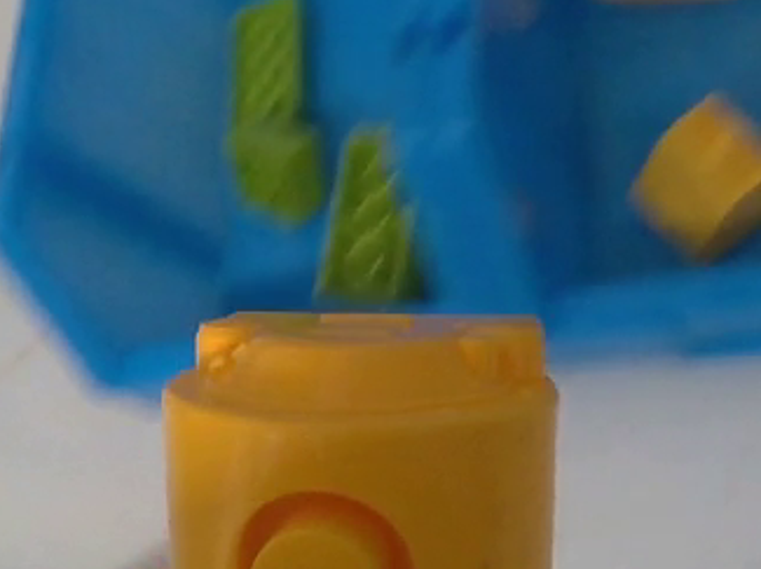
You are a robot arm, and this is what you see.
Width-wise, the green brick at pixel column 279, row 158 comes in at 1.4 inches.
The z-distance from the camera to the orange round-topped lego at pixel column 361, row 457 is 2.6 inches.
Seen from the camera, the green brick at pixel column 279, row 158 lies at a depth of 13.7 inches.
